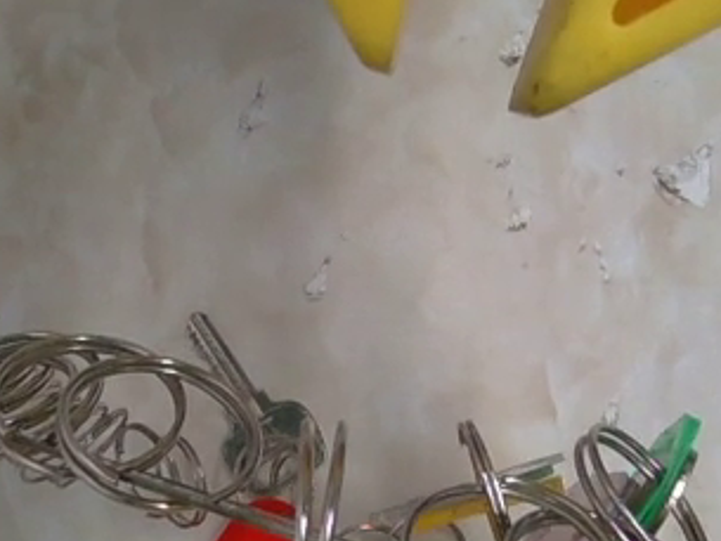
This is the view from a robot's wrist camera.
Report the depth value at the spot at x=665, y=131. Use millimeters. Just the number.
245

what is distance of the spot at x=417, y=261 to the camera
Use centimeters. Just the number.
24.4

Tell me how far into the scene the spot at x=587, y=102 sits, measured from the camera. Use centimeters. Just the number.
25.0

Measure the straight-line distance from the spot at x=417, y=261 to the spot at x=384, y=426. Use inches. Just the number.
1.7

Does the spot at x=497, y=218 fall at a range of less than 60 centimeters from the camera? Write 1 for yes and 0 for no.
1

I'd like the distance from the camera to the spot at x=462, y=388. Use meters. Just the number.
0.234

